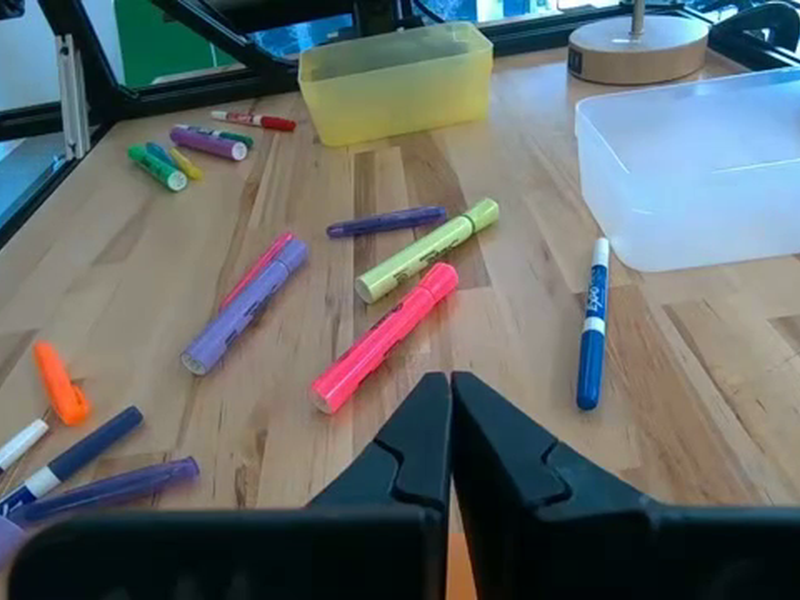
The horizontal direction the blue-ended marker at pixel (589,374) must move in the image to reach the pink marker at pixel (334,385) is left.
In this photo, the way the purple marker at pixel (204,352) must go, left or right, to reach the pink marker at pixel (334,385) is right.
